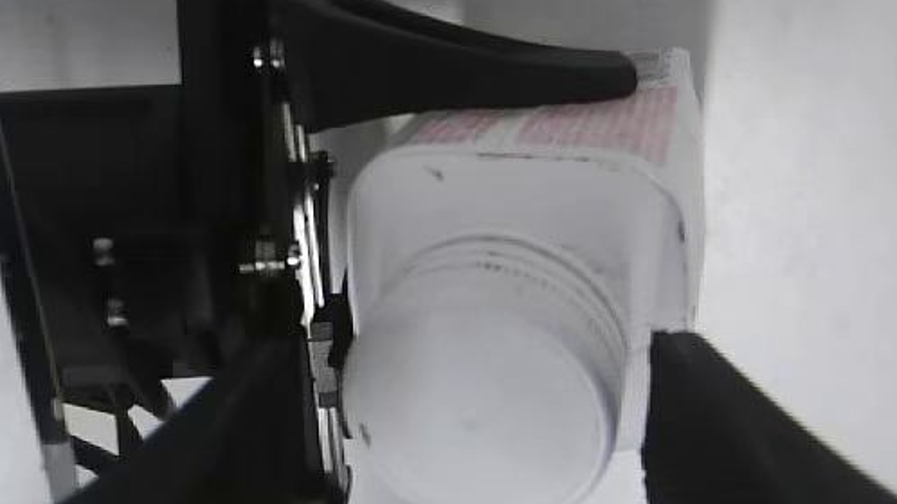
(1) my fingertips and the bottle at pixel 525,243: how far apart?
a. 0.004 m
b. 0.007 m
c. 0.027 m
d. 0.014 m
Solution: c
